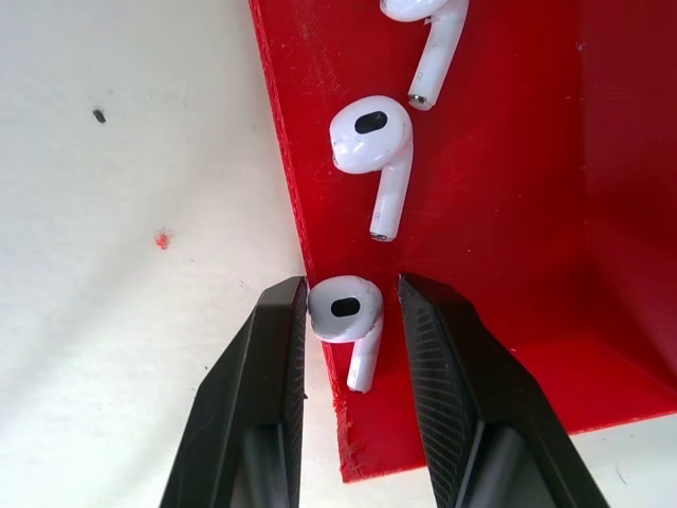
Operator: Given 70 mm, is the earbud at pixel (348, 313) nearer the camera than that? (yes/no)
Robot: No.
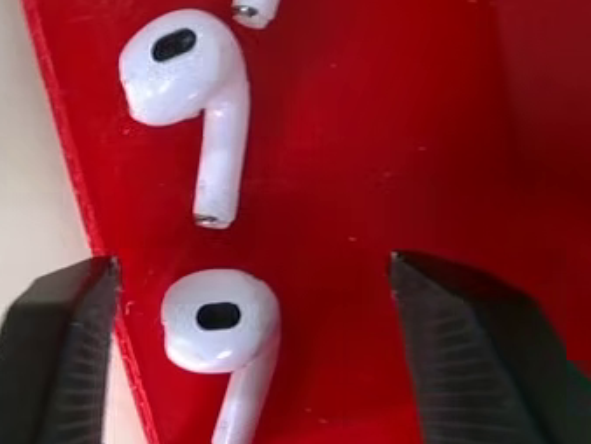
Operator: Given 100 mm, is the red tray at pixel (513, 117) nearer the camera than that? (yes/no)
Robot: No.
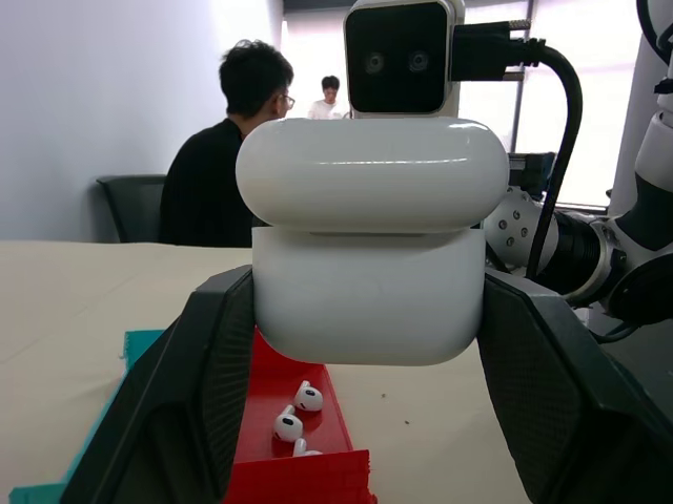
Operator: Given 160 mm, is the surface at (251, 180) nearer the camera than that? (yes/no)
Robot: Yes.
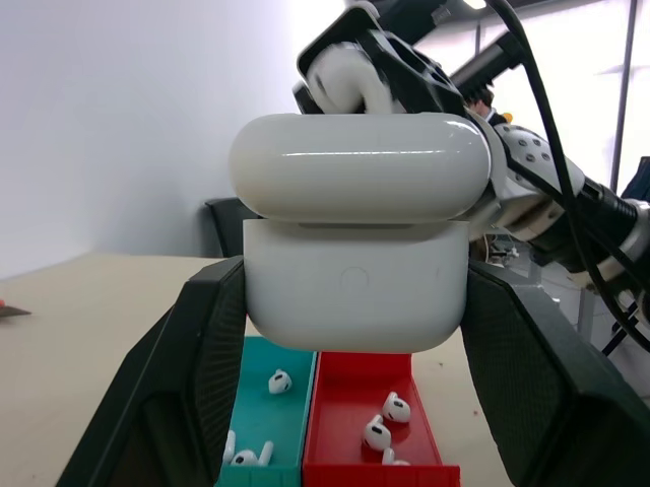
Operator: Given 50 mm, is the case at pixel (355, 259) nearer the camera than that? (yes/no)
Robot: No.
